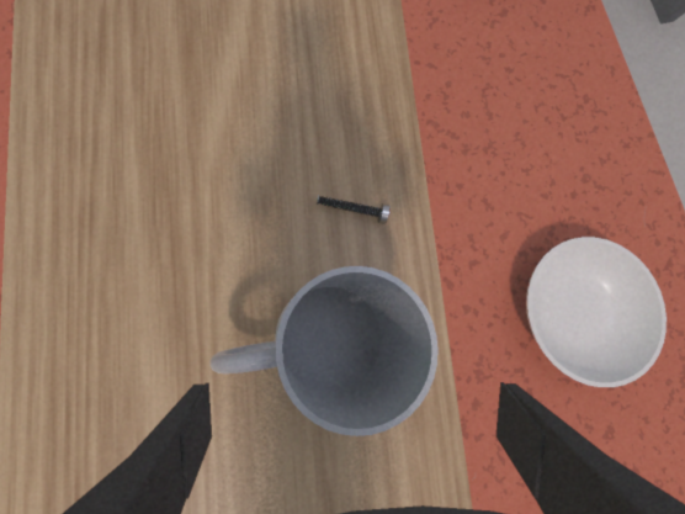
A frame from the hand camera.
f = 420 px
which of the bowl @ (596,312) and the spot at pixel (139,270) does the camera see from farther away the bowl @ (596,312)
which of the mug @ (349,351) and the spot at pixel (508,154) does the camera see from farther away the spot at pixel (508,154)
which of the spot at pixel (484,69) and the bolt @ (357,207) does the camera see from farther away the spot at pixel (484,69)
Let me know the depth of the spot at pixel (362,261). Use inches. 12.5 inches
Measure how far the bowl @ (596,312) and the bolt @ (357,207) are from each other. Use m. 0.202 metres
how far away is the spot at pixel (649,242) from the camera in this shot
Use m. 0.360 metres
